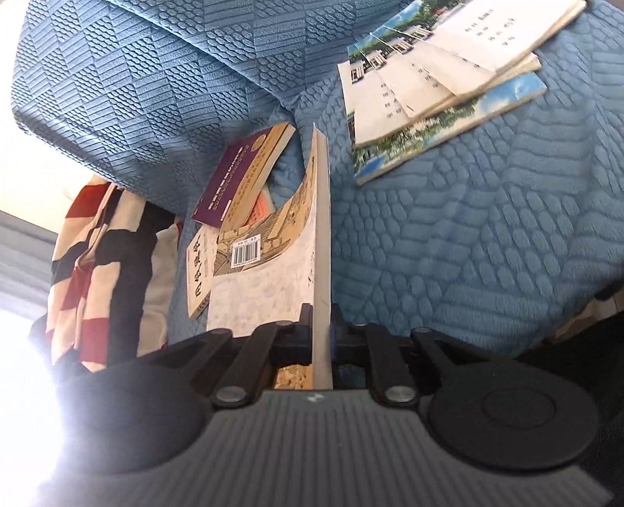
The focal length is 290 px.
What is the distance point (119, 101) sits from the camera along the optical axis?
1.144 ft

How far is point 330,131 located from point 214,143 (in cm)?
25.7

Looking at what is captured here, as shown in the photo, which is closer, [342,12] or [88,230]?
[342,12]

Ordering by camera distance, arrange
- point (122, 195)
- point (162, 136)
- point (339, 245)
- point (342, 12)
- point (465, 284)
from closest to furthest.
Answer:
point (465, 284) < point (339, 245) < point (342, 12) < point (162, 136) < point (122, 195)

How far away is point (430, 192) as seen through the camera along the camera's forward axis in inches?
6.97

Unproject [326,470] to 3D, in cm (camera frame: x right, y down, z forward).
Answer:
(0.2, 3.8, 3.7)

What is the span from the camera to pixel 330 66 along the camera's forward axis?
32.6 centimetres

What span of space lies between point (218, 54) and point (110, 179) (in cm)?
35.8

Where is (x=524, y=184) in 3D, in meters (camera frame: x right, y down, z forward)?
(0.116, -0.032, 0.129)

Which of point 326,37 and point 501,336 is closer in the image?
point 501,336

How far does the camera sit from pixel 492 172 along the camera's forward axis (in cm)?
14.6

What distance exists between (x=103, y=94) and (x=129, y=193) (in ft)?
0.817

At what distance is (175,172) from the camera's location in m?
0.494

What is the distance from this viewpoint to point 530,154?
0.425ft

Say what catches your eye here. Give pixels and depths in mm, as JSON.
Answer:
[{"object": "purple book", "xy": [241, 175], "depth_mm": 360}, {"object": "white-covered book", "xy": [200, 273], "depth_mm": 390}, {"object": "sofa cover", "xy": [468, 233], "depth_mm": 149}]

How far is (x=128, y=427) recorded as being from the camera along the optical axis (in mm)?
39

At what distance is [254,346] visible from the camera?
8.0 cm

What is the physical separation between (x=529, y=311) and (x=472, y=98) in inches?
5.76
